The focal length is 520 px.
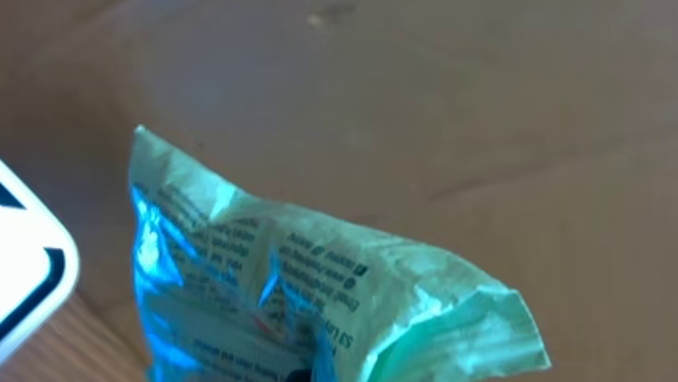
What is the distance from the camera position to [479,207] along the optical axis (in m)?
0.263

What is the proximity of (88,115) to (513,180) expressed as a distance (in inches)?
8.74

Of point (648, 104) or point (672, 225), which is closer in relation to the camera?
point (648, 104)

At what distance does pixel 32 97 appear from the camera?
277 mm

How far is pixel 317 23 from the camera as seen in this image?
0.757 feet

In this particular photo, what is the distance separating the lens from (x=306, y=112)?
0.253 m

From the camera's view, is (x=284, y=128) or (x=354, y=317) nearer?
(x=354, y=317)

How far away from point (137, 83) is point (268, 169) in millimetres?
77

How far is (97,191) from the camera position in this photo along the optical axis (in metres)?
0.302

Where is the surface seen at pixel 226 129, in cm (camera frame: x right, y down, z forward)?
(-5.7, -3.1, 26.6)

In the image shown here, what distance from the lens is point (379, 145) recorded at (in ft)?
0.839

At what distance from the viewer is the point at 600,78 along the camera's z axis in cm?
22.0

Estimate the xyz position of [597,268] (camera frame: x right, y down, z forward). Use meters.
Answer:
(0.138, 0.041, 0.269)

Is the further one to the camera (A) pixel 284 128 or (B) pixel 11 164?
(B) pixel 11 164

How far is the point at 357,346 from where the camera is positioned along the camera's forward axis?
0.243 feet

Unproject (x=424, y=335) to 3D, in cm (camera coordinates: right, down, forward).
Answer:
(1.3, 2.2, 7.9)

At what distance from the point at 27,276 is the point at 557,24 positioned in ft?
0.795

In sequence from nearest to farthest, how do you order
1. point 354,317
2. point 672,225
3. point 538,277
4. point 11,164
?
point 354,317, point 672,225, point 538,277, point 11,164

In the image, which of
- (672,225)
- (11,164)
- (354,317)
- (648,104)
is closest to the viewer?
(354,317)

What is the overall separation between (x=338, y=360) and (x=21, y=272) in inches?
7.47

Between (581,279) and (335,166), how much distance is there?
14.7 centimetres

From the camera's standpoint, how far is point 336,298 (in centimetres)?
8.2
